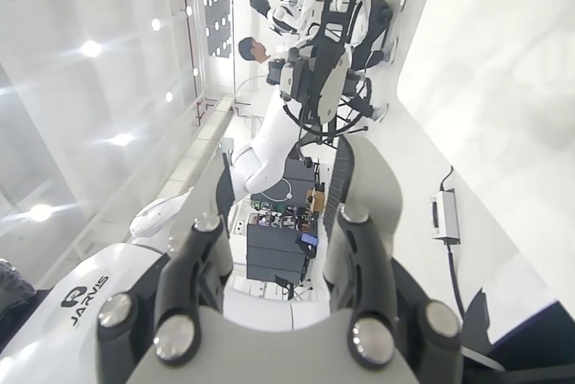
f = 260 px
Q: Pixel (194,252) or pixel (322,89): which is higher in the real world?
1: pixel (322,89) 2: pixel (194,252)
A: 2
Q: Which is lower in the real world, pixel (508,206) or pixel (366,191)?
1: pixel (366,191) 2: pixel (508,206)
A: 2
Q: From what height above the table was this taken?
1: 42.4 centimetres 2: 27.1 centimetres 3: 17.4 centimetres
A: 2
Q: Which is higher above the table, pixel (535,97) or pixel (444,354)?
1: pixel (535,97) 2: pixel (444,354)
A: 2
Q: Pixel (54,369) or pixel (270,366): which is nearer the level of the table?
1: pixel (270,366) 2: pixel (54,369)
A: 1
